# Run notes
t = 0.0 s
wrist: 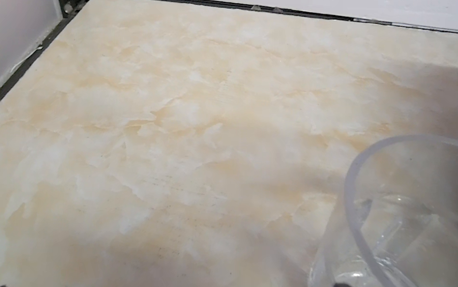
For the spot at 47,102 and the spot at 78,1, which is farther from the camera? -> spot at 78,1
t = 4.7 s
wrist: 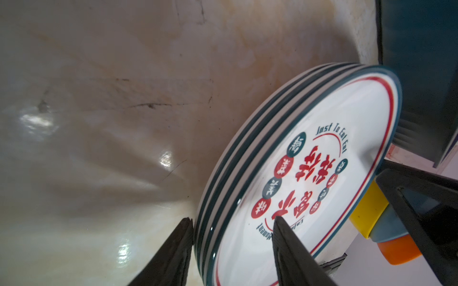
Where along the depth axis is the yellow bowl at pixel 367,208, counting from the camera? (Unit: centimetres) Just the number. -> 23.8
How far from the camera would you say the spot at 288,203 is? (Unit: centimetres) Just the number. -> 13.7
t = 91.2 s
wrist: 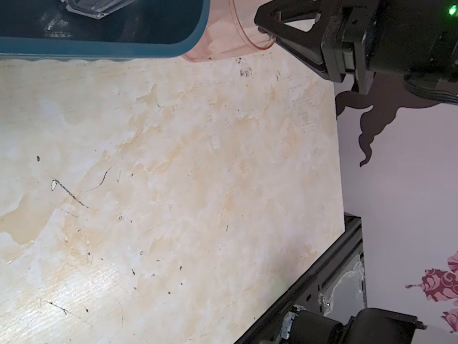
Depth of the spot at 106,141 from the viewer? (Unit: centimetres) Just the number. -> 24.3
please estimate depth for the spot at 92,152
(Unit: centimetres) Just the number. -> 23.2
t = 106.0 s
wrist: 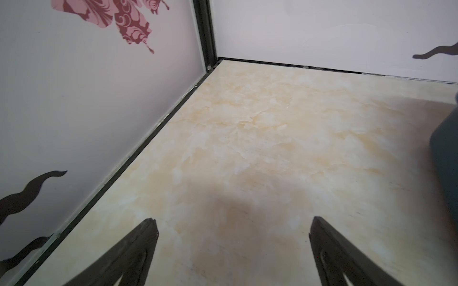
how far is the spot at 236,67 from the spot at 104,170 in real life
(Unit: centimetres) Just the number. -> 34.3
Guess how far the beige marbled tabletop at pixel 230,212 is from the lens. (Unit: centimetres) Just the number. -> 18.2
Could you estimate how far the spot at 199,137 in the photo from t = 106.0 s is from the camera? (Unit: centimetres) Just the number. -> 26.1
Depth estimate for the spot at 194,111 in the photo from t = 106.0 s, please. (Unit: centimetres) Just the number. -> 30.4
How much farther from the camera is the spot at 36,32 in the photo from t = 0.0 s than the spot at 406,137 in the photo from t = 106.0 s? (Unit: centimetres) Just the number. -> 14.2
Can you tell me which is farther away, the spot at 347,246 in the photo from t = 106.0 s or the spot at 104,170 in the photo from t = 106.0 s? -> spot at 104,170 in the photo from t = 106.0 s
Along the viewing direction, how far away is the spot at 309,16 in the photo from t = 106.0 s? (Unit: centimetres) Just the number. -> 34.3
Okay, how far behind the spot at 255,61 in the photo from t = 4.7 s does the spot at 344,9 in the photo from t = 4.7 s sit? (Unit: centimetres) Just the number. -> 2.2
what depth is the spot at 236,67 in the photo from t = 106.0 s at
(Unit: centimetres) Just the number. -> 40.7
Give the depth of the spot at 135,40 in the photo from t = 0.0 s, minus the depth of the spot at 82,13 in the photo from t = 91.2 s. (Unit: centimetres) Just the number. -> 12.4
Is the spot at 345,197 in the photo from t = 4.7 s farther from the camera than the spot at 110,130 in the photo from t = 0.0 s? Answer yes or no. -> no
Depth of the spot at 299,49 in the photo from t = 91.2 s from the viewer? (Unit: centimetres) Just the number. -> 27.7
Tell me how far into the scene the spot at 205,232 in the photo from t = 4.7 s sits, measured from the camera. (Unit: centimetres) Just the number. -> 7.8
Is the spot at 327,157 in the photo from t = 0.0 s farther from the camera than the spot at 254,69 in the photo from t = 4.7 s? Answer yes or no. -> yes
